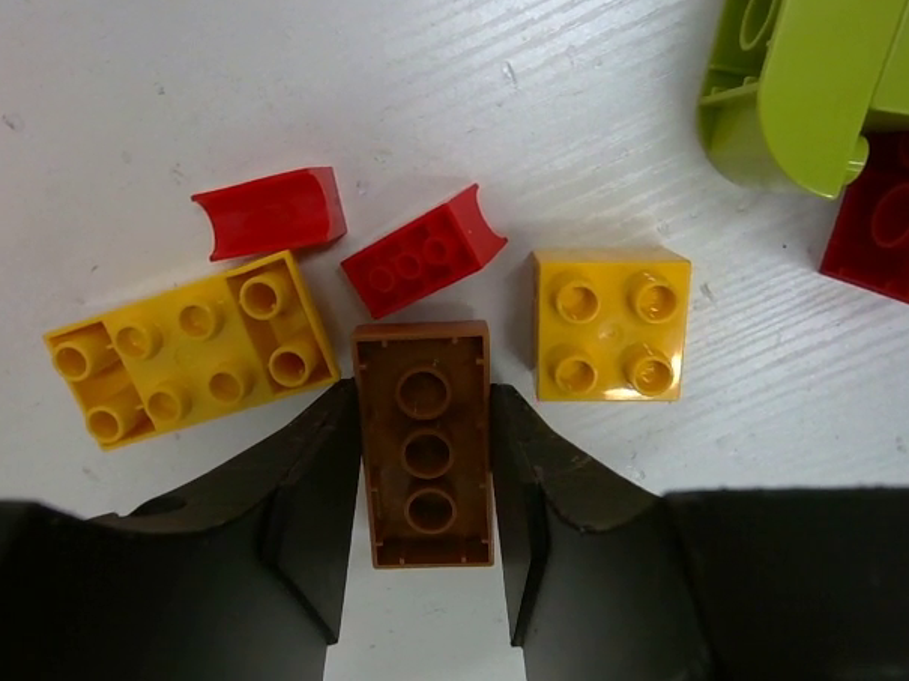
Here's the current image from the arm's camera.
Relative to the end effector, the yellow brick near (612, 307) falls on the right.
